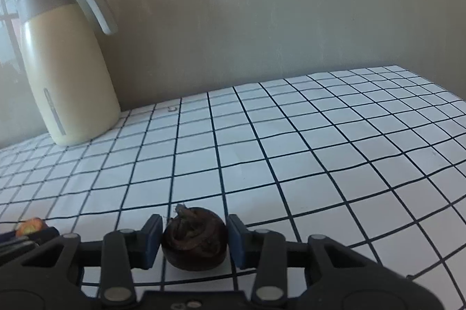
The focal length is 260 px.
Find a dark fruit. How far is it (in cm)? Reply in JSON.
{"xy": [194, 243], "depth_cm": 11.8}
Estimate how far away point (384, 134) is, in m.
0.223
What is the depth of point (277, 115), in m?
0.310
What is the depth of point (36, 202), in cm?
26.3
